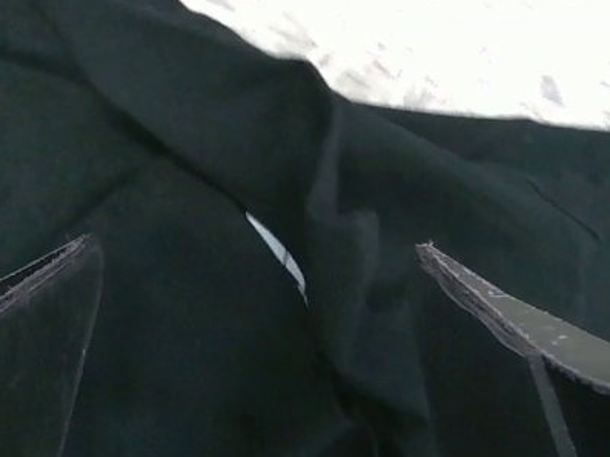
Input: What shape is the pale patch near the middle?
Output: It is a thin, slanted sliver that tapers toward its ends.
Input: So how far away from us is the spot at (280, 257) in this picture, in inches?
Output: roughly 8.1 inches
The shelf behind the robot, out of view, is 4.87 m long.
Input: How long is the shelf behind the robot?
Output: The shelf behind the robot is 4.87 m long.
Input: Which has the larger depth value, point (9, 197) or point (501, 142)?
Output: point (501, 142)
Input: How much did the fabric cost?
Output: I can't tell the fabric's price from a photo.
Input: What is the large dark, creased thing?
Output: A piece of cloth
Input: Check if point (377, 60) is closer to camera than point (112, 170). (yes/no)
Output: no
